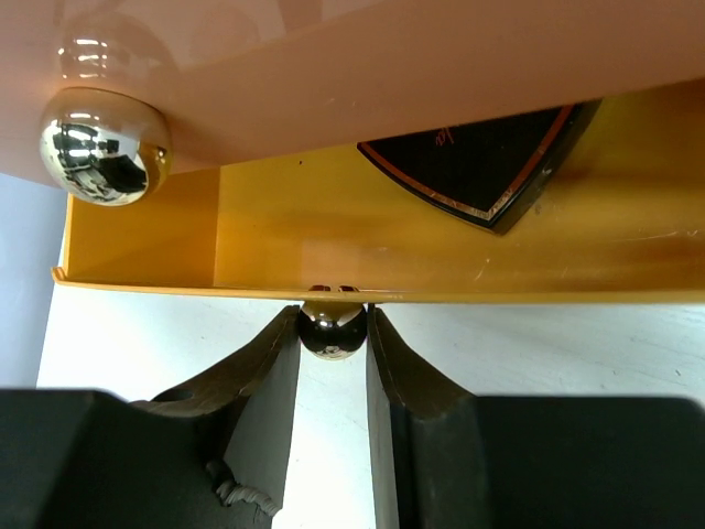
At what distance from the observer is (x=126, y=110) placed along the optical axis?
81 millimetres

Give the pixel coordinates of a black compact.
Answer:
(485, 165)

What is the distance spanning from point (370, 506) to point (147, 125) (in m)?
0.271

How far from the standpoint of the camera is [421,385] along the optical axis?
83 mm

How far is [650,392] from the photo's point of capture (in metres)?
0.201

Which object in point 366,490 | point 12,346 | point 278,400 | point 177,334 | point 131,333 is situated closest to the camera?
point 278,400

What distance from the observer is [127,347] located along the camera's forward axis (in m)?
0.444

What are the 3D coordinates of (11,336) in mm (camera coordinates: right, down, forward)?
(-443, 85, 554)

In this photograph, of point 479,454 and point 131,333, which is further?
point 131,333

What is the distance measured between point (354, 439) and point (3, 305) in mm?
513

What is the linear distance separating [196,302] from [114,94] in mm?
325

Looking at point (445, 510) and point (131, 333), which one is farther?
point (131, 333)

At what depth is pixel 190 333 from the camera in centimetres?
38.9

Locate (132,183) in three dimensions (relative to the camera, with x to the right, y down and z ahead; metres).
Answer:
(-0.043, -0.017, 0.083)

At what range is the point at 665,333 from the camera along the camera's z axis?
199 millimetres

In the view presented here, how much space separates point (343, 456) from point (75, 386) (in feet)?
1.254

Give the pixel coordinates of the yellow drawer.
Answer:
(275,243)

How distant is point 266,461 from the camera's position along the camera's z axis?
0.279 feet

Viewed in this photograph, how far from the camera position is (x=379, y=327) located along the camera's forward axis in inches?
4.84
